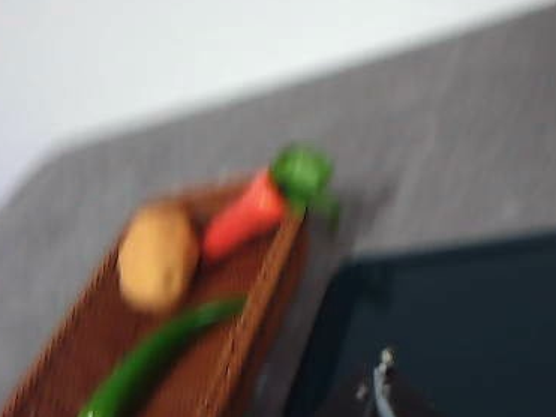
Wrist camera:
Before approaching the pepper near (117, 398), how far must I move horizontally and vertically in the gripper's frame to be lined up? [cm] It's 18.3 cm left and 19.9 cm down in the gripper's frame.
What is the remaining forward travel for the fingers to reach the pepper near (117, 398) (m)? The pepper near (117, 398) is 0.299 m ahead.
